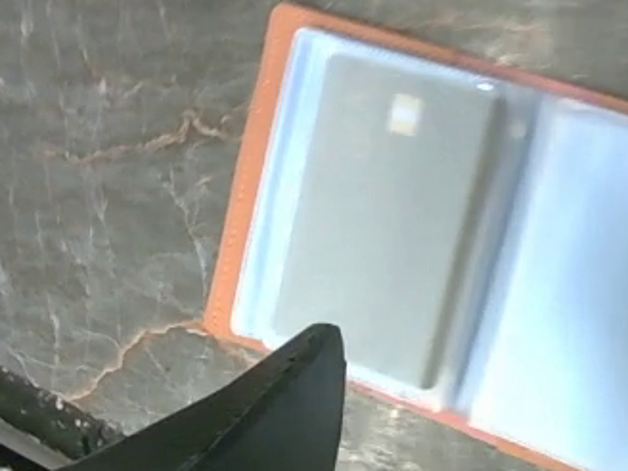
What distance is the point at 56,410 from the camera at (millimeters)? around 320 mm
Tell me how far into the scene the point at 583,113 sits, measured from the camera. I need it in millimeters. around 207 mm
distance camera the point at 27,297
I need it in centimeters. around 31.6 cm
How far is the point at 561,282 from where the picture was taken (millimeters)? around 213 mm
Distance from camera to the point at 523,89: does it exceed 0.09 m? yes
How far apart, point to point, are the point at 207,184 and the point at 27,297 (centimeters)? around 8.6 cm
